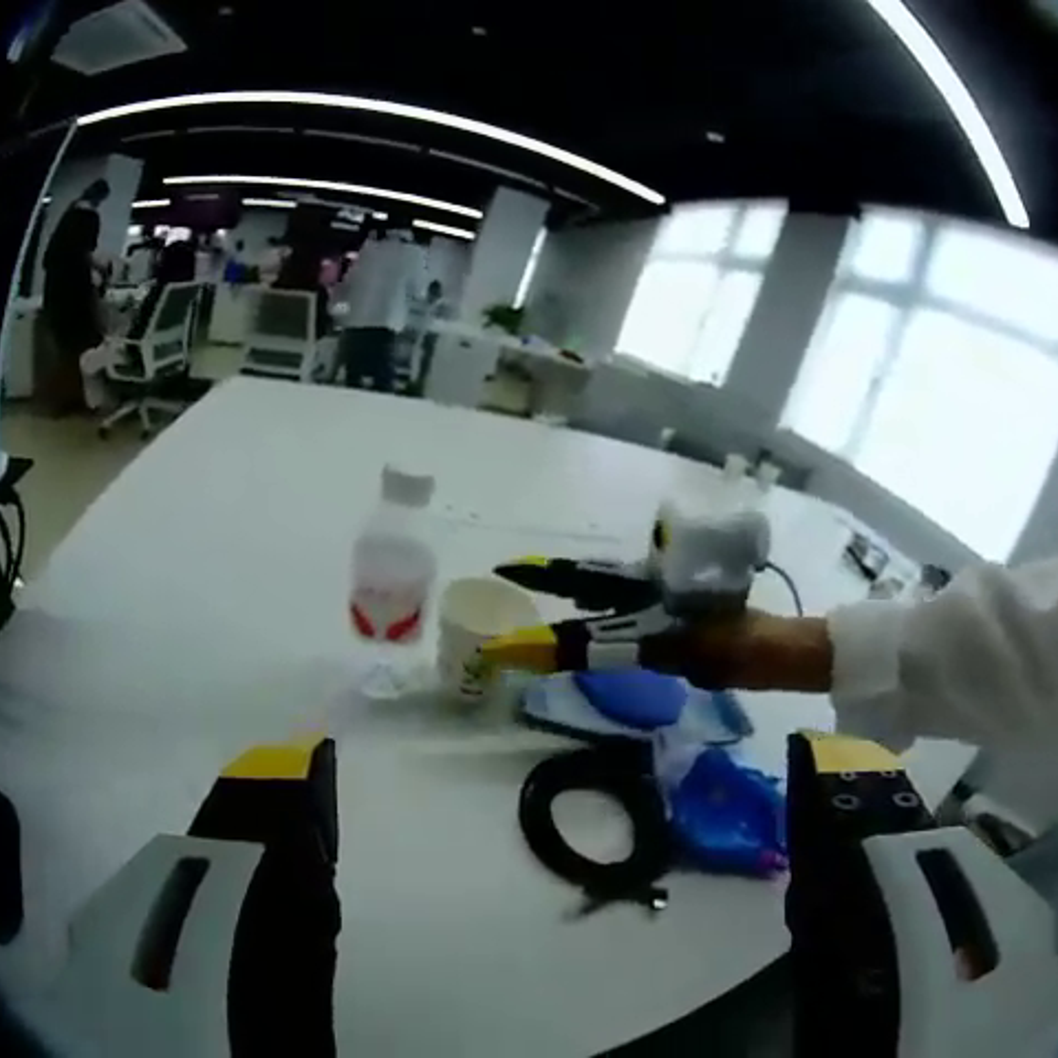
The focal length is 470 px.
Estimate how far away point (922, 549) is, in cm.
183.5
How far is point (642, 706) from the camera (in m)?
0.382
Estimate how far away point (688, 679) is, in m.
0.323
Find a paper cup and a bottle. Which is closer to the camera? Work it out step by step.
Paper cup: pixel (483, 607), depth ~ 34.2 cm
Bottle: pixel (395, 563), depth ~ 26.5 cm
Comparison: 26.5 < 34.2
Answer: bottle
